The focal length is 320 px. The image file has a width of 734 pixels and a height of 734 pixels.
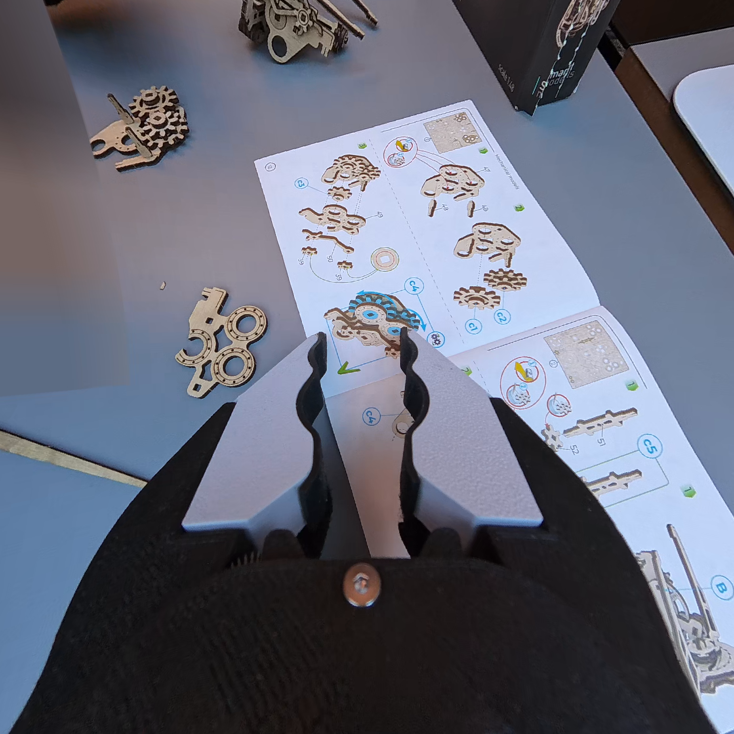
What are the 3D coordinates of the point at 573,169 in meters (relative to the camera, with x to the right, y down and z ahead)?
(0.118, -0.113, 0.180)

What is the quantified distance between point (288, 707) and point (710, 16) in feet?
1.34

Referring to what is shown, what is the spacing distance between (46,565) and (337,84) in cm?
29.9

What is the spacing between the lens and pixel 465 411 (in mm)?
90

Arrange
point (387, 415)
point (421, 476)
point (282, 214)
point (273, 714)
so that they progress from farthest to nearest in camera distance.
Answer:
point (282, 214)
point (387, 415)
point (421, 476)
point (273, 714)

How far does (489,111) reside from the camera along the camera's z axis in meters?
0.20

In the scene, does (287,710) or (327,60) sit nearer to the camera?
(287,710)

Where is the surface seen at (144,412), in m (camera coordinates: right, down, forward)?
(-0.104, 0.021, 0.150)

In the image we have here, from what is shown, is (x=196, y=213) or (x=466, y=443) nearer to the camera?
(x=466, y=443)

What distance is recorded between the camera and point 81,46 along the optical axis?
227mm

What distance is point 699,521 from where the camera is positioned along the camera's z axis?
0.417ft

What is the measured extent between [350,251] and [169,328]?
0.330 ft

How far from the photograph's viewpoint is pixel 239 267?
0.17m

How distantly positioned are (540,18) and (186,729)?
27.0 centimetres

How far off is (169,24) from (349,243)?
238mm

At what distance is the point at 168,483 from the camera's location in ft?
0.23

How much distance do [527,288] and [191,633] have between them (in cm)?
17.1

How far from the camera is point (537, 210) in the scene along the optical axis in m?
0.17

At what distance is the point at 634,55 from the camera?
20.5 centimetres

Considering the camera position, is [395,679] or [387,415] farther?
[387,415]

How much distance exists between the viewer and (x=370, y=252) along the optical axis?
16.8 centimetres

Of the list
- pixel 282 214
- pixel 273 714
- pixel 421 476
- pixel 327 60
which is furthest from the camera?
pixel 327 60

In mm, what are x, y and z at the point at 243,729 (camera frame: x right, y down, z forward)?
(-15, 43, 38)
